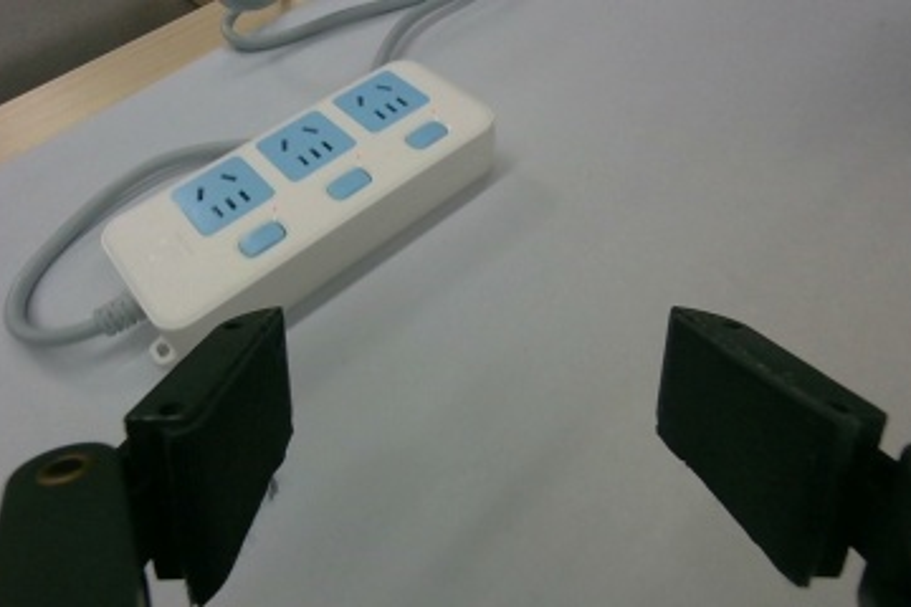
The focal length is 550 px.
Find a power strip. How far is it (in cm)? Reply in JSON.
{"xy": [236, 239], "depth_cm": 21.4}
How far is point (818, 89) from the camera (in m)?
0.29
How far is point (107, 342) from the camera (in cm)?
22.7
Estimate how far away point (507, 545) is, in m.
0.17
